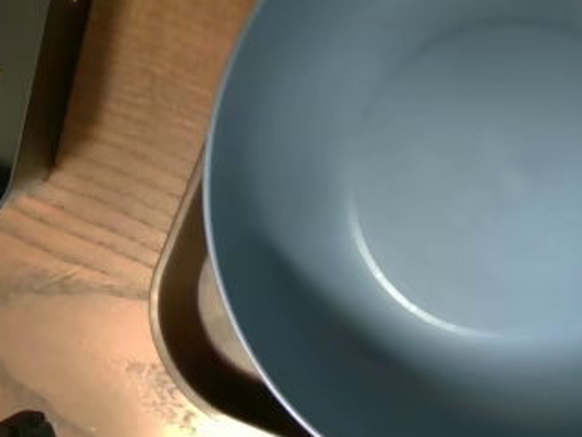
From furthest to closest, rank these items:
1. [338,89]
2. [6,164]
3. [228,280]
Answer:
[6,164] > [338,89] > [228,280]

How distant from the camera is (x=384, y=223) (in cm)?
21.5

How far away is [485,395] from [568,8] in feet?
0.453

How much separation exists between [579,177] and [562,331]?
0.189 feet

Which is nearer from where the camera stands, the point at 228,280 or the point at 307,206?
the point at 228,280

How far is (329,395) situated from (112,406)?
0.319ft

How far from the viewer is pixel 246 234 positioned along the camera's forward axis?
188 millimetres

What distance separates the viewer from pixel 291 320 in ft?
0.644

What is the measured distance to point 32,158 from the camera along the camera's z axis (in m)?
0.202

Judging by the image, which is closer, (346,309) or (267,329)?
(267,329)

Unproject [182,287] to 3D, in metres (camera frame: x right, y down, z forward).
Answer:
(-0.039, 0.025, 0.222)

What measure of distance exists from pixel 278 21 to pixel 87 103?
0.284 ft

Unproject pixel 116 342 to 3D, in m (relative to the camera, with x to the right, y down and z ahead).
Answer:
(-0.067, 0.048, 0.234)

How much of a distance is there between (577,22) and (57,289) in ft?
0.691

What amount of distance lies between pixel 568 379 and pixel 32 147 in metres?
0.203

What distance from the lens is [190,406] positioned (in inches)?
9.31

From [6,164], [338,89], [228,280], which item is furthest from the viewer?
[6,164]

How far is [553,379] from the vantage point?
211mm

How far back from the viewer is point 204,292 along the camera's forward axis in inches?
8.88

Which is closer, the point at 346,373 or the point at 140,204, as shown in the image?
the point at 346,373

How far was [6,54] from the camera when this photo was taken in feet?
0.710

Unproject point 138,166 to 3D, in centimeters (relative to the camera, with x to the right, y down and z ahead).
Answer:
(-5.5, -1.9, 22.2)

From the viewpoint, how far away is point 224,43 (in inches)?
8.40
